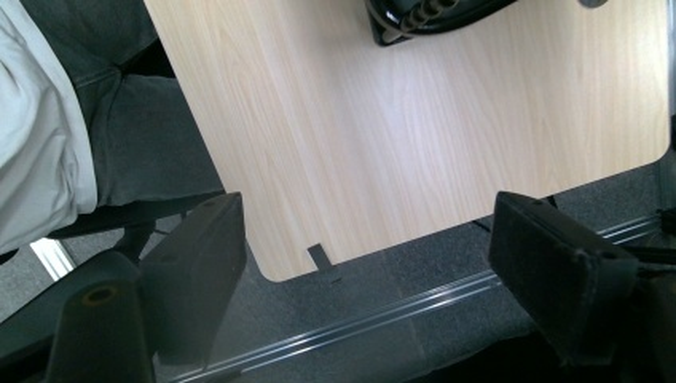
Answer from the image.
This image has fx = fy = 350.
### nearer the camera? pixel 58,221 or pixel 662,171
Tell me briefly.
Pixel 58,221 is nearer the lens.

### Let me know the depth of pixel 298,96. Tell me briefly.
It's about 0.43 metres away.

### Which object, pixel 198,98 or pixel 380,327, has more distance to the camera? Tell me briefly.
Pixel 380,327 is farther.

### How far back from the lens is pixel 466,110? Tell me briefly.
About 0.45 metres from the camera.

### What's the z-distance of pixel 147,126 from the camera? Tell me briefly.
Looks like 0.51 metres.

### Say how far pixel 466,110 is from pixel 298,96. Tell me briefly.
roughly 0.22 metres

